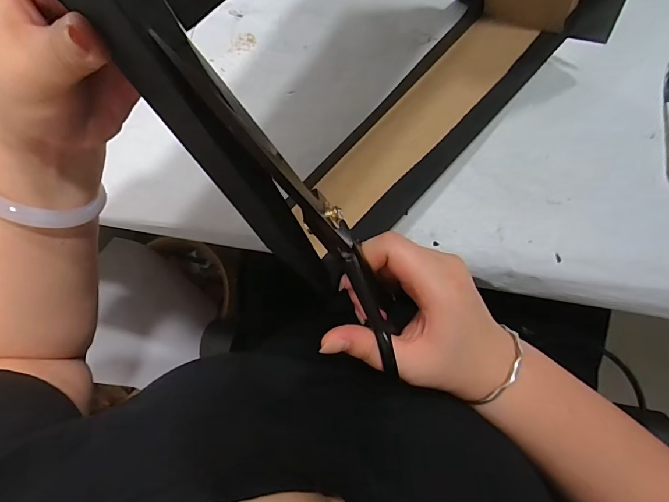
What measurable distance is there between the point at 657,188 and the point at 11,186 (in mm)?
501

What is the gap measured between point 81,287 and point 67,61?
191mm

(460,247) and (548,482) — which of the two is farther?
(460,247)

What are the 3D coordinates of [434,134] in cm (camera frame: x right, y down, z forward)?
(8.0, -9.5, 33.5)

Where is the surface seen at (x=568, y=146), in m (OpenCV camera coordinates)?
(0.209, -0.094, 0.383)

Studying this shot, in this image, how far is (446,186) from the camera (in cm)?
39.7

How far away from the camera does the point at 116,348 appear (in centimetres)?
68.7

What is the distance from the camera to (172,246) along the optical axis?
36.33 inches

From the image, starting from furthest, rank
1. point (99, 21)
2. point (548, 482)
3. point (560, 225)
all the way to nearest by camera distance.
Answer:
point (560, 225)
point (548, 482)
point (99, 21)

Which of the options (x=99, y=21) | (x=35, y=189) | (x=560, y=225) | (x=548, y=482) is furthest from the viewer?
(x=560, y=225)

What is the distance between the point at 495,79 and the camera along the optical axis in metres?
0.35

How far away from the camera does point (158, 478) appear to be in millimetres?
196

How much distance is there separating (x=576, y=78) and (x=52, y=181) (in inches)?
17.27

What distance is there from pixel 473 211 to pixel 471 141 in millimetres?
67

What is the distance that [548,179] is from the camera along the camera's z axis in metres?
0.39

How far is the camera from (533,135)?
0.39 metres

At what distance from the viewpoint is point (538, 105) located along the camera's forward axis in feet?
1.25

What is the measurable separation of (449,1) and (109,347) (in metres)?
0.72

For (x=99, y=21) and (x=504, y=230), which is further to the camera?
(x=504, y=230)

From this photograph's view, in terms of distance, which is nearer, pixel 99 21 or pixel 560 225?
pixel 99 21

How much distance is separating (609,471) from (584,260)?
6.72 inches

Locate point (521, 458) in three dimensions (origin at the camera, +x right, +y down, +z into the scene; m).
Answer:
(0.125, 0.140, 0.284)

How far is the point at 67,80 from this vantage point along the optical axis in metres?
0.18
